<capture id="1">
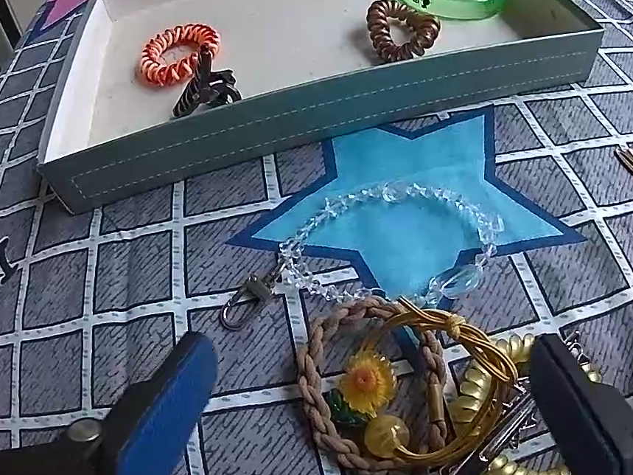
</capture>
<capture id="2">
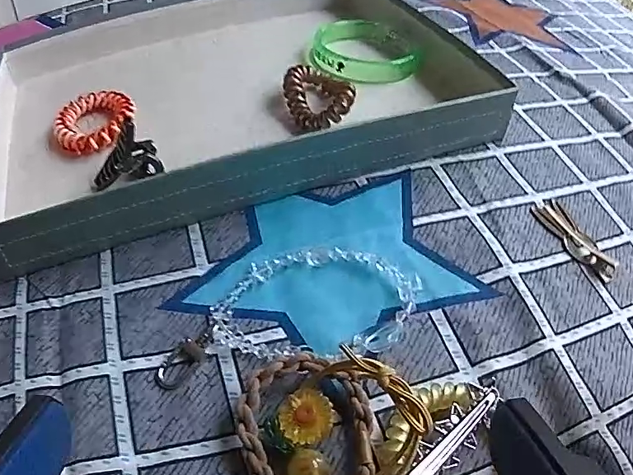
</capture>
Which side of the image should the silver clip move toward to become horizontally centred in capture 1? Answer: Left
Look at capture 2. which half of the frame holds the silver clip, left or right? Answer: Left
